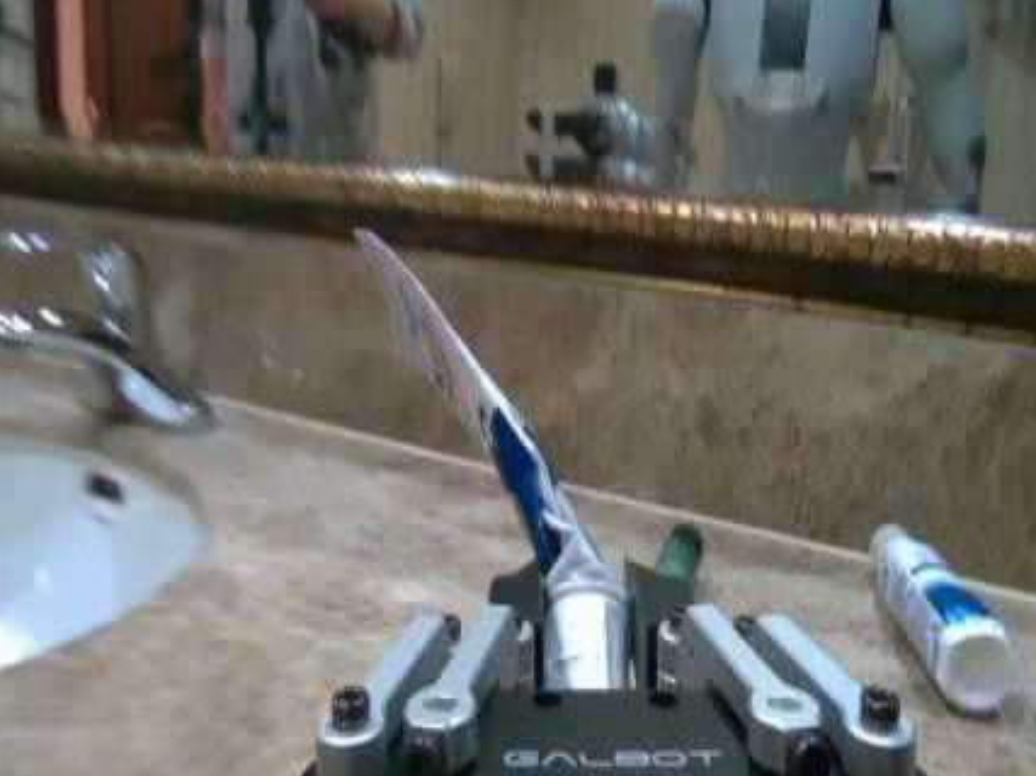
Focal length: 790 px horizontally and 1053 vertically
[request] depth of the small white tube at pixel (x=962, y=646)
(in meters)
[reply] 0.389 m.
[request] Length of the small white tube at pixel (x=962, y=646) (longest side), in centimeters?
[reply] 12.4 cm.
